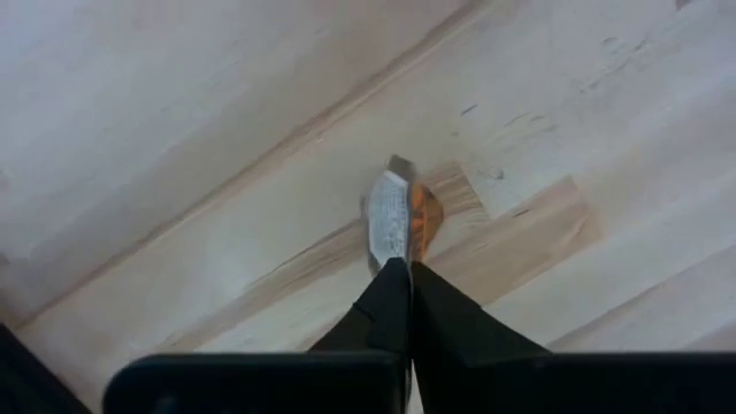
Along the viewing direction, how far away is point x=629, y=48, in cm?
19.2 centimetres
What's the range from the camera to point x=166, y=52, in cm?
18.8 centimetres
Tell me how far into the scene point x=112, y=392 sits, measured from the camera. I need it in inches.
1.4 inches
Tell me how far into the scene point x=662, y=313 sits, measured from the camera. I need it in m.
0.237 metres
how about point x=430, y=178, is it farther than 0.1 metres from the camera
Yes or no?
yes
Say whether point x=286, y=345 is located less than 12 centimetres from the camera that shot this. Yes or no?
no
